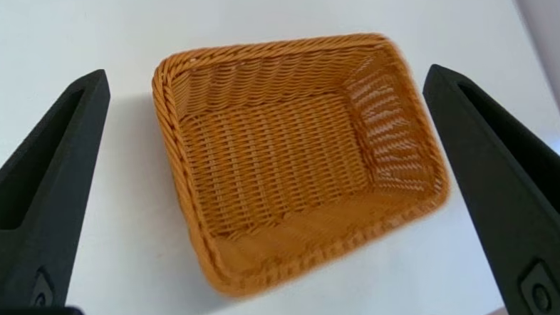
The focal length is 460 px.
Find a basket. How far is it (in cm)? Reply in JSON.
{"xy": [306, 162], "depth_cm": 50.5}
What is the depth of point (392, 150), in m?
0.51
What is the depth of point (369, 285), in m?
0.51
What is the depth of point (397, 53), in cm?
50.7
